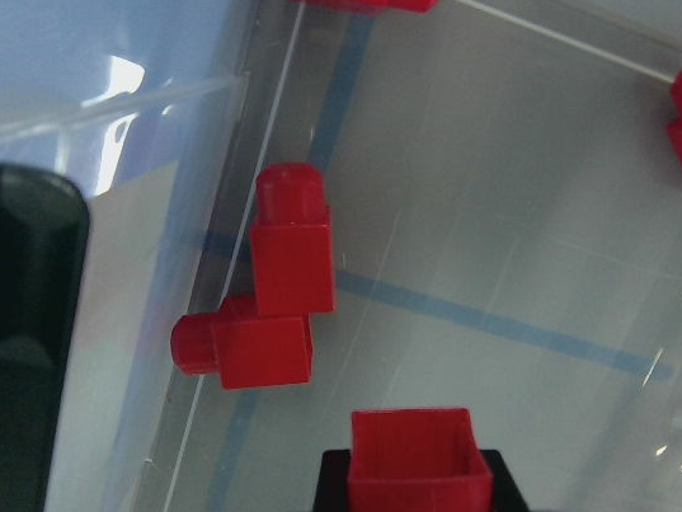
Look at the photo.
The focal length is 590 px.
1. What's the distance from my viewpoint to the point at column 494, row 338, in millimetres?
Depth: 286 millimetres.
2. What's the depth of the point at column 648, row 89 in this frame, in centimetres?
25.0 centimetres, roughly.
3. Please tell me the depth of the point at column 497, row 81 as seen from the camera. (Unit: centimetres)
It's 24.7 centimetres away.
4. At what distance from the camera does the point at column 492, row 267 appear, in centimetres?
About 27.4 centimetres from the camera.
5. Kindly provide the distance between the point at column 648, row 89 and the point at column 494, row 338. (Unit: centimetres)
That's roughly 13.1 centimetres.
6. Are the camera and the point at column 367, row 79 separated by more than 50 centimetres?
No.
